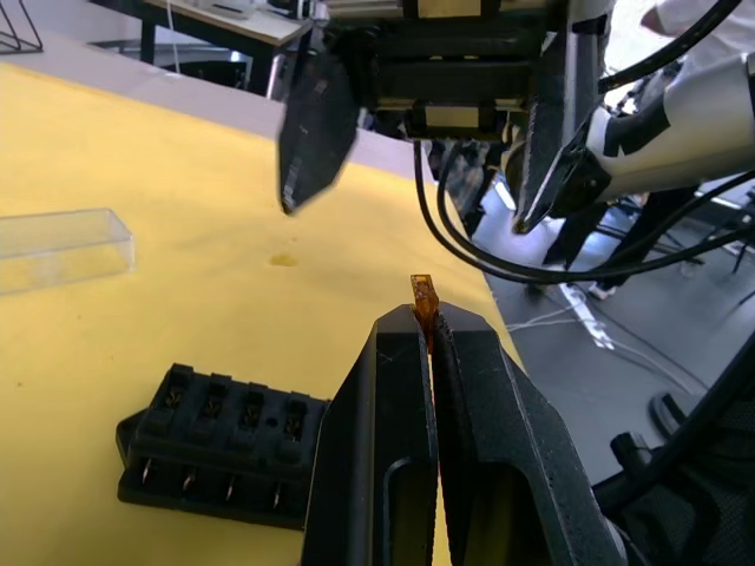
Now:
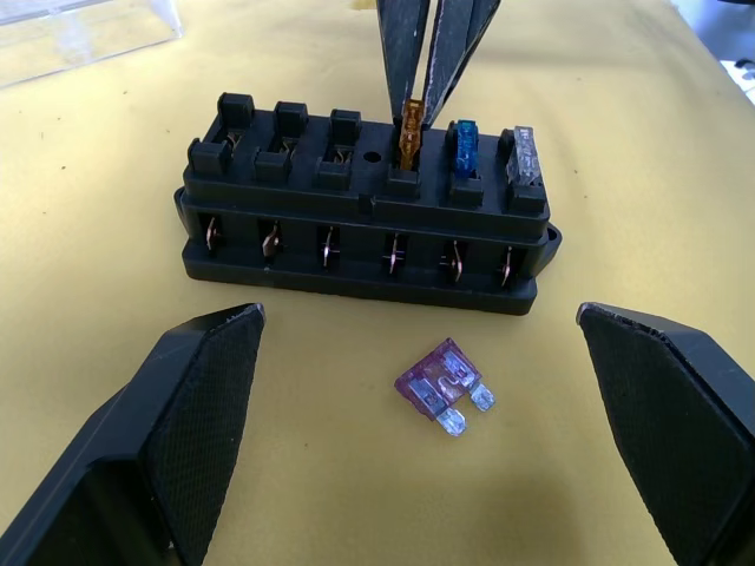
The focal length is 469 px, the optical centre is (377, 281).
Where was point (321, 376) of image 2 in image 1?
out of view
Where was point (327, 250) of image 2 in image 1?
[230, 490]
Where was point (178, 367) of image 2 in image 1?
on the gripper
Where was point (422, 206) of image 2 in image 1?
[300, 467]
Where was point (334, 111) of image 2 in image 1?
[250, 383]
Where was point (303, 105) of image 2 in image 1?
[229, 377]
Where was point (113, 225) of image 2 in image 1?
[57, 446]
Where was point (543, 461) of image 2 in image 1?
out of view
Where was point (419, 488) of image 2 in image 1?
out of view
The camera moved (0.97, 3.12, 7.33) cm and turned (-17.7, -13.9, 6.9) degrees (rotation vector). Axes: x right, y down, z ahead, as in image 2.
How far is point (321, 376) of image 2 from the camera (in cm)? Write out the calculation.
Match in image 1: out of view, so can't triangulate
Depth by eye ≈ 11.5 cm
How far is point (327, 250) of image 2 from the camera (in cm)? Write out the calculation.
Match in image 1: (230, 490)
Lens distortion: small
With the camera's turn undone = (230, 490) rotated by (17.7, 13.9, -6.9) degrees = (370, 336)
Shift in y = 336 - 250 = 86 px
Pixels from centre = 336 - 281 = 55 px
Depth = (focal length * move down - pixels from centre * move ahead) / shift = (469 * 3.12 - 55 * 7.33) / 86 = (1463.28 - 403.15) / 86 = 1060.13 / 86 = 12.3 cm
